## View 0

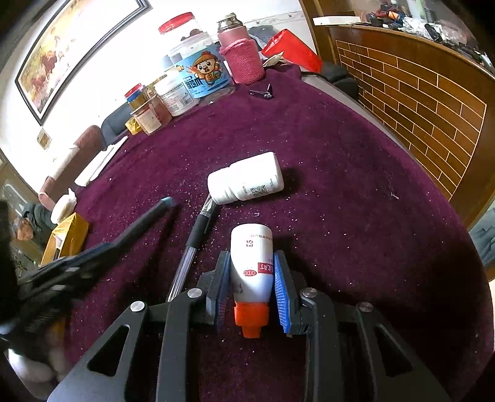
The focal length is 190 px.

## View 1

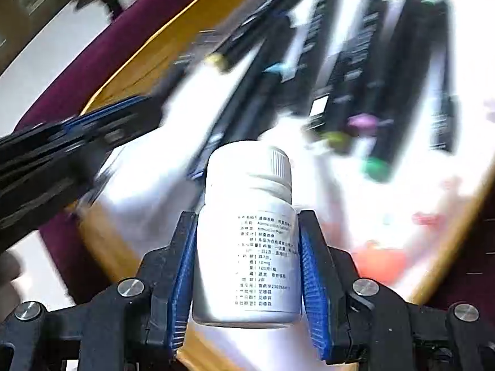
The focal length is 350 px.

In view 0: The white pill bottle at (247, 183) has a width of 34 millimetres.
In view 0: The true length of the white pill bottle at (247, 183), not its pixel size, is 62 millimetres.
